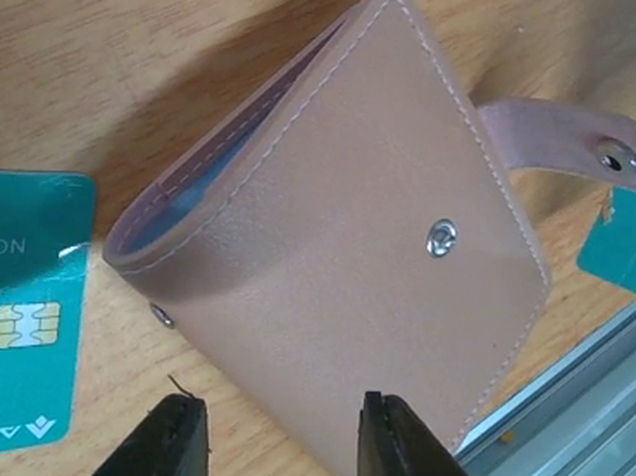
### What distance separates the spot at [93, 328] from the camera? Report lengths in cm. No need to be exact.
13 cm, roughly.

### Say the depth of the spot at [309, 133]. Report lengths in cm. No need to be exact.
12 cm or so.

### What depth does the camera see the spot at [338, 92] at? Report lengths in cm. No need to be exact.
It's 12 cm away.

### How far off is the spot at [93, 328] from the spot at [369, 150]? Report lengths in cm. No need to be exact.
Looks like 6 cm.

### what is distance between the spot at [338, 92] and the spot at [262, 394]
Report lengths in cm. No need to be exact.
About 6 cm, straight-line.

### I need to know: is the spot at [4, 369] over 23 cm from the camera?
No

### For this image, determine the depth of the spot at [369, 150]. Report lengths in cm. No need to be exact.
Close to 13 cm.

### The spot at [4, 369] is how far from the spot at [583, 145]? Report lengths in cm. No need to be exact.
Around 12 cm.

